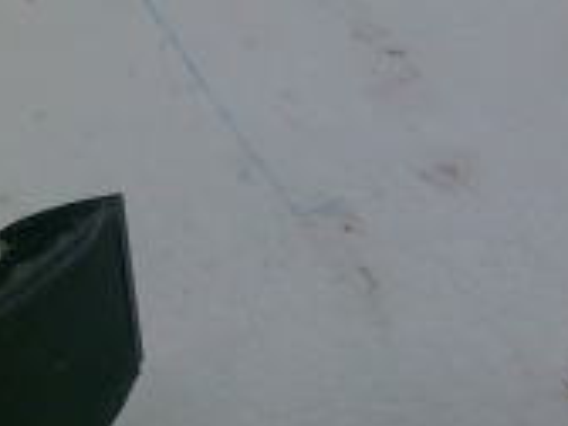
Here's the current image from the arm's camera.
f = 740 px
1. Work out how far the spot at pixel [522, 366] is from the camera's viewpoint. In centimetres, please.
16.0 centimetres
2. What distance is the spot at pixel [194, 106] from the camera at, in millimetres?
220 millimetres
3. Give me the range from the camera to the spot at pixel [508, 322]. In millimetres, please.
168 millimetres
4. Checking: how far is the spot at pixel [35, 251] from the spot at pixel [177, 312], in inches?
3.7 inches
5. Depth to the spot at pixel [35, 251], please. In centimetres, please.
8.2 centimetres
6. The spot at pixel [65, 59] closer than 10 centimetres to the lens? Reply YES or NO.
NO
